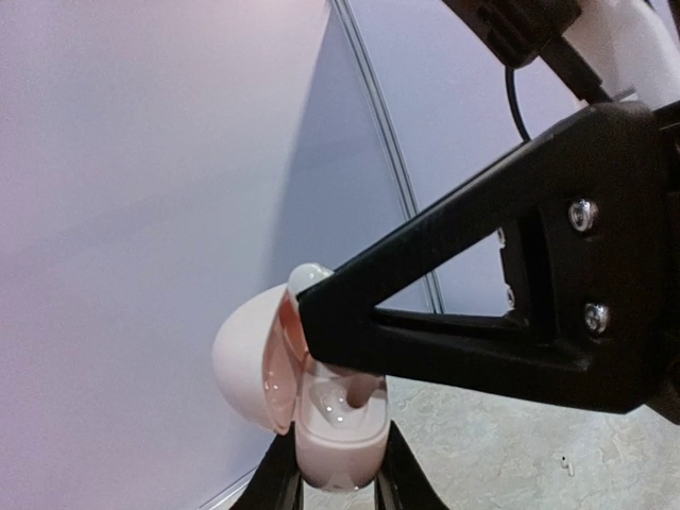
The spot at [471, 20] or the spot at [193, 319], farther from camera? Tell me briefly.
It would be the spot at [193, 319].

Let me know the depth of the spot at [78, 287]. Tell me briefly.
Looks like 435 mm.

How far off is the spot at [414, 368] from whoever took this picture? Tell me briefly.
The depth is 72 mm.

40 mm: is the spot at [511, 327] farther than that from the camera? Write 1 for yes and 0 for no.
1

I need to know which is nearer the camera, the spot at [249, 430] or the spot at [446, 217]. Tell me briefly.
The closer one is the spot at [446, 217].

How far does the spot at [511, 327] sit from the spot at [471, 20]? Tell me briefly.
roughly 90 mm

